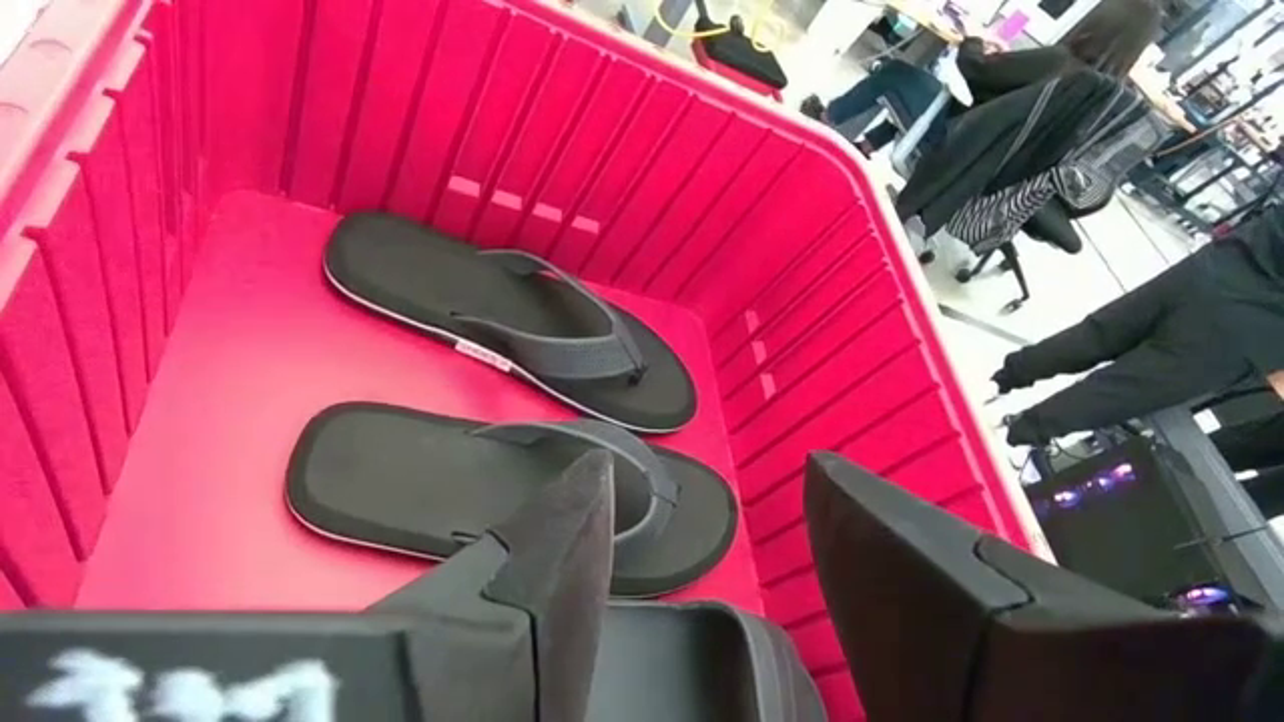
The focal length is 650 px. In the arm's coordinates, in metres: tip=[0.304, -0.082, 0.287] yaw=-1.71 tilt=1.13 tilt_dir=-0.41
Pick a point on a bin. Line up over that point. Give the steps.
Bin: pixel (215, 123)
Spot straight below the gripper: below the picture
Offset right in the picture ≈ -0.181 m
Offset up in the picture ≈ 0.298 m
Picture right, in the arm's axes = (cos(yaw), sin(yaw)) = (cos(-1.71), sin(-1.71)) = (-0.139, -0.990)
Picture up, in the arm's axes = (-sin(yaw), cos(yaw)) = (0.990, -0.139)
Move = offset right * picture right + offset up * picture up = -0.181 * (-0.139, -0.990) + 0.298 * (0.990, -0.139) = (0.320, 0.138) m
Goal = tip + move = (0.304, -0.082) + (0.320, 0.138) = (0.624, 0.056) m
Distance to move = sqrt(0.320^2 + 0.138^2) = 0.348 m
Already lined up (within 0.02 m)? 0.348 >= 0.02, so no
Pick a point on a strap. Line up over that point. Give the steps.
Strap: pixel (598, 357)
Spot straight below the gripper: below the picture
Offset right in the picture ≈ 0.080 m
Offset up in the picture ≈ 0.234 m
Picture right, in the arm's axes = (cos(yaw), sin(yaw)) = (cos(-1.71), sin(-1.71)) = (-0.139, -0.990)
Picture up, in the arm's axes = (-sin(yaw), cos(yaw)) = (0.990, -0.139)
Move = offset right * picture right + offset up * picture up = 0.080 * (-0.139, -0.990) + 0.234 * (0.990, -0.139) = (0.221, -0.112) m
Goal = tip + move = (0.304, -0.082) + (0.221, -0.112) = (0.525, -0.194) m
Distance to move = sqrt(0.221^2 + (-0.112)^2) = 0.248 m
Already lined up (within 0.02 m)? 0.248 >= 0.02, so no
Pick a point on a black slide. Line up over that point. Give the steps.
Black slide: pixel (492, 301)
Spot straight below the gripper: below the picture
Offset right in the picture ≈ 0.008 m
Offset up in the picture ≈ 0.281 m
Picture right, in the arm's axes = (cos(yaw), sin(yaw)) = (cos(-1.71), sin(-1.71)) = (-0.139, -0.990)
Picture up, in the arm's axes = (-sin(yaw), cos(yaw)) = (0.990, -0.139)
Move = offset right * picture right + offset up * picture up = 0.008 * (-0.139, -0.990) + 0.281 * (0.990, -0.139) = (0.277, -0.047) m
Goal = tip + move = (0.304, -0.082) + (0.277, -0.047) = (0.581, -0.129) m
Distance to move = sqrt(0.277^2 + (-0.047)^2) = 0.281 m
Already lined up (within 0.02 m)? 0.281 >= 0.02, so no
